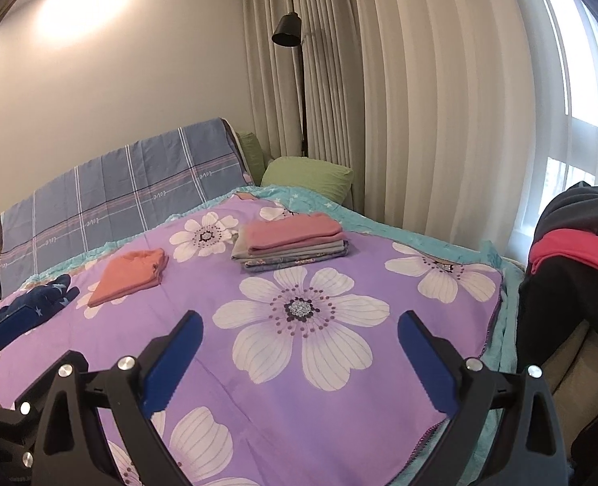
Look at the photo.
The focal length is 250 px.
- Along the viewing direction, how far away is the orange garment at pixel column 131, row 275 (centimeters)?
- 50 cm
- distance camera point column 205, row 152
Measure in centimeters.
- 116 cm
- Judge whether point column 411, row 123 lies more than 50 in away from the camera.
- no
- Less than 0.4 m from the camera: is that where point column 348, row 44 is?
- no
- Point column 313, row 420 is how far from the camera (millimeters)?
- 214 mm
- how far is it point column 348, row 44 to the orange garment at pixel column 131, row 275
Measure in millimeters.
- 1117 mm
